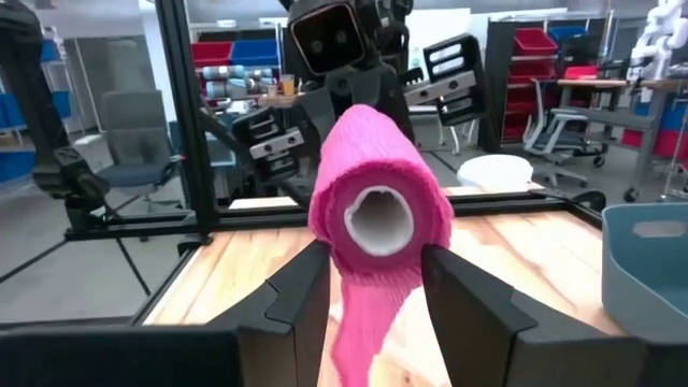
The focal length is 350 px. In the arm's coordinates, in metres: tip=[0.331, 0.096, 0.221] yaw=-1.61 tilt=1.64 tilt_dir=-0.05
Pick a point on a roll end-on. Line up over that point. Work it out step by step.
Roll end-on: at (378, 204)
Going straight down, the gripper lands at: (379, 254)
Error right in the picture ≈ 0.002 m
Error up in the picture ≈ 0.007 m
Picture right, in the arm's axes = (cos(yaw), sin(yaw)) = (cos(-1.61), sin(-1.61)) = (-0.039, -0.999)
Picture up, in the arm's axes = (-sin(yaw), cos(yaw)) = (0.999, -0.039)
Move = error right · picture right + error up · picture up = 0.002 · (-0.039, -0.999) + 0.007 · (0.999, -0.039) = (0.007, -0.002) m
New position = tip + move = (0.331, 0.096) + (0.007, -0.002) = (0.338, 0.094) m
Distance to move = √(0.007² + (-0.002)²) = 0.007 m
Lined up to begin with (within 0.02 m)? 0.007 < 0.02, so yes
